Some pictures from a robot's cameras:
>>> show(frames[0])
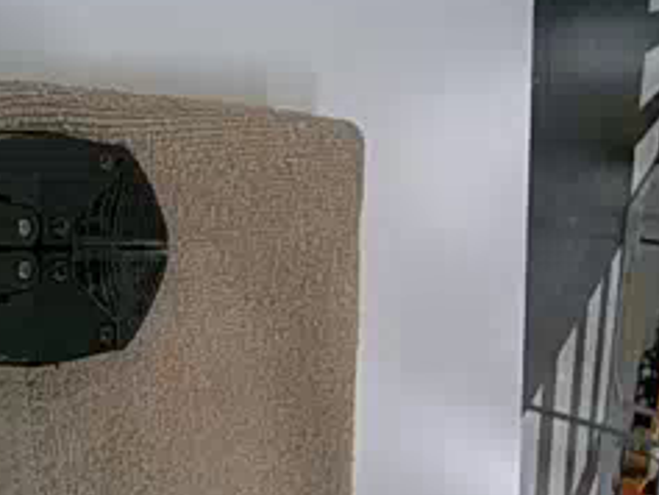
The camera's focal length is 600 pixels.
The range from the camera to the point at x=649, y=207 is 7.0 meters.
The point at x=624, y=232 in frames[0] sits 6.1 meters from the camera.
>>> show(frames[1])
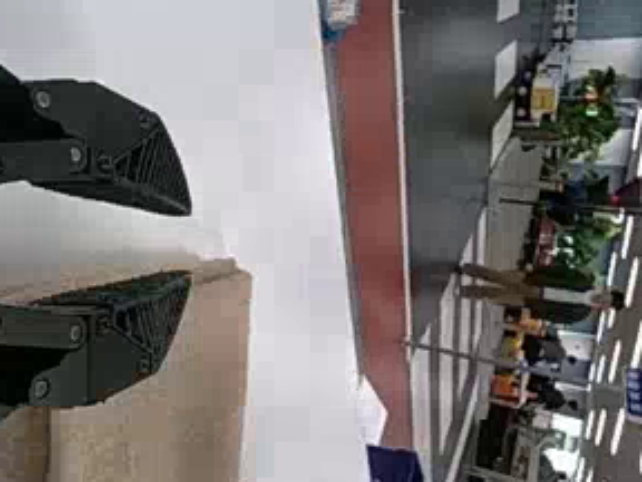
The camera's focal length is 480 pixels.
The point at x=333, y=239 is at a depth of 0.6 meters.
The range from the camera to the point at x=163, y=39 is 0.3 meters.
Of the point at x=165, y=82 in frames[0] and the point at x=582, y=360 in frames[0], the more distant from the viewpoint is the point at x=582, y=360 in frames[0].
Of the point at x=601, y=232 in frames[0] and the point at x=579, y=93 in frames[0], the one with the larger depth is the point at x=601, y=232 in frames[0].
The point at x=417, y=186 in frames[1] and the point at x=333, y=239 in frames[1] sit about 3.2 meters from each other.
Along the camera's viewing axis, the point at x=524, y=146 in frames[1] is 8.4 meters out.
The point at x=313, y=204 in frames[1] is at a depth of 0.5 meters.
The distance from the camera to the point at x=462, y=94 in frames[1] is 4.6 meters.
